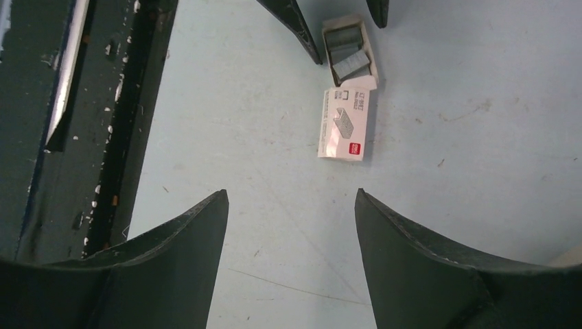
Input: what depth is the spot at x=327, y=225 at
A rough figure will do. Say it as you would aloud.
Output: Two hundred thirty-eight millimetres.
Input: what depth is the dark chipped bar located at x=103, y=103 at
A rough figure will do. Say it as you would aloud.
Output: Two hundred fifty-eight millimetres.
Input: what depth is the spot at x=208, y=118 at
A rough figure will do. Say it as you would aloud.
Output: Two hundred fifty-one millimetres.
Input: what depth is the spot at x=350, y=27 at
A rough figure will do. Say it as you would aloud.
Output: Two hundred twenty-seven millimetres.
Input: what depth is the spot at x=366, y=243 at
A rough figure will do. Say it as you would aloud.
Output: One hundred twenty-eight millimetres.
Input: what depth is the spot at x=60, y=147 at
A rough figure will do. Say it as you would aloud.
Output: Two hundred sixty millimetres.
Input: Depth reading at the spot at x=209, y=250? A rough figure will do. Say it as you would aloud.
Output: One hundred sixteen millimetres.
Input: Estimate how far from the lens the spot at x=228, y=297 is. A rough figure will do. Say it as you would aloud.
Output: Two hundred forty-five millimetres.
